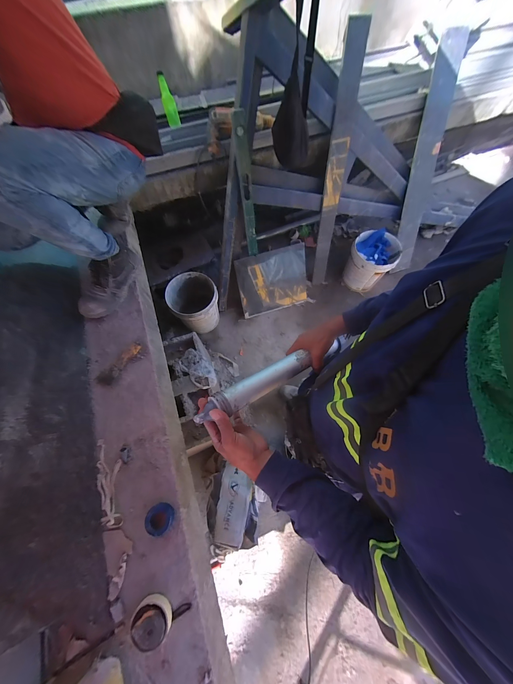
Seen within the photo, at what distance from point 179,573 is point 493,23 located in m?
3.00

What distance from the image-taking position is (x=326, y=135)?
1.19 meters

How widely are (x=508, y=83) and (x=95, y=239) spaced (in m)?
2.46

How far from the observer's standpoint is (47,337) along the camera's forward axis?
70.0cm

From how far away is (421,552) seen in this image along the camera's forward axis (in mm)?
188

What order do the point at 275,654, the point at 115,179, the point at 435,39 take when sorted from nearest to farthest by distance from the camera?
1. the point at 115,179
2. the point at 275,654
3. the point at 435,39

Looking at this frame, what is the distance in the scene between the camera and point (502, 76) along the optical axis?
4.438 ft

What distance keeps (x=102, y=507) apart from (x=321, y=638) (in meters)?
1.22

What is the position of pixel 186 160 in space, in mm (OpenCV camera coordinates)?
(-341, -878, 1107)

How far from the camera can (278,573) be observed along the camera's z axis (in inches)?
43.30

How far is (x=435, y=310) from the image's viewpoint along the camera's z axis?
0.23 metres

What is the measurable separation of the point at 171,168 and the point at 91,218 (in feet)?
1.51

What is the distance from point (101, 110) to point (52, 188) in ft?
0.82

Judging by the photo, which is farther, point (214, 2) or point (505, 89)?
point (505, 89)

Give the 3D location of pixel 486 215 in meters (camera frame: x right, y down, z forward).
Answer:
(0.229, -0.126, 0.228)

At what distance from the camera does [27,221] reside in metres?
0.50

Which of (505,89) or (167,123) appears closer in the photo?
(167,123)

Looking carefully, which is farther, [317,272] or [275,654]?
[317,272]

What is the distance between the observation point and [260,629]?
1.03 metres

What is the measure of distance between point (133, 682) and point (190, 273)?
1.46 metres

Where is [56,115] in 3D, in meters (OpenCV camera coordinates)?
(-0.453, -0.514, 0.518)

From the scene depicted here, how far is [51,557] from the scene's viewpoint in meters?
0.50

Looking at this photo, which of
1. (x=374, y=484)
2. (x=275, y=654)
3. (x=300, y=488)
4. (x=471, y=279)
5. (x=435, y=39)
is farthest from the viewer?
(x=435, y=39)
